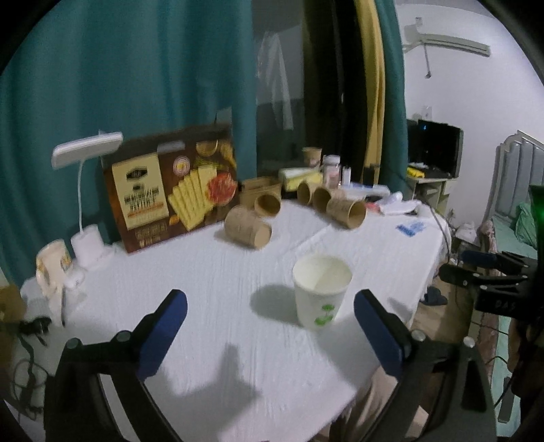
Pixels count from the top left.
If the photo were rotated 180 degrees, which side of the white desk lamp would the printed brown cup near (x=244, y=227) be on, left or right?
left

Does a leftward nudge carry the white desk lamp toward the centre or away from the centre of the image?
away from the centre

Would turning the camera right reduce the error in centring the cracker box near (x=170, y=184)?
no

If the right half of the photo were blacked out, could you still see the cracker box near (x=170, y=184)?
yes

